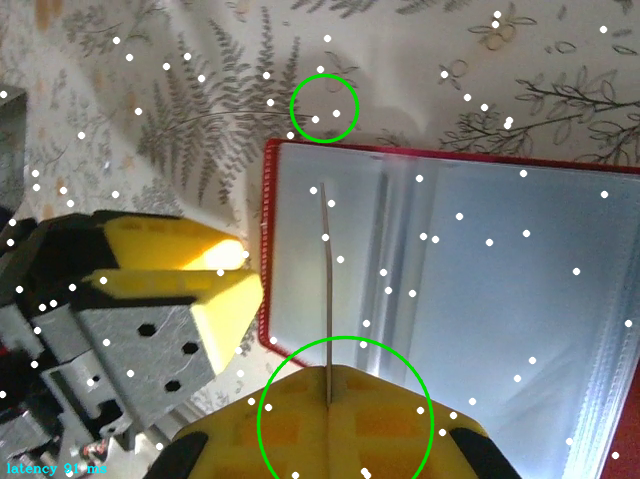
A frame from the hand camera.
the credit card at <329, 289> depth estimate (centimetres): 16
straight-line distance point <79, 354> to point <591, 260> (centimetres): 16
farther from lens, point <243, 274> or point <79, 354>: point <243, 274>
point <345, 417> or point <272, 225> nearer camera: point <345, 417>
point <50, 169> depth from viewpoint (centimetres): 39
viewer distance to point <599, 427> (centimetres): 11
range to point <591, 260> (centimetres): 10
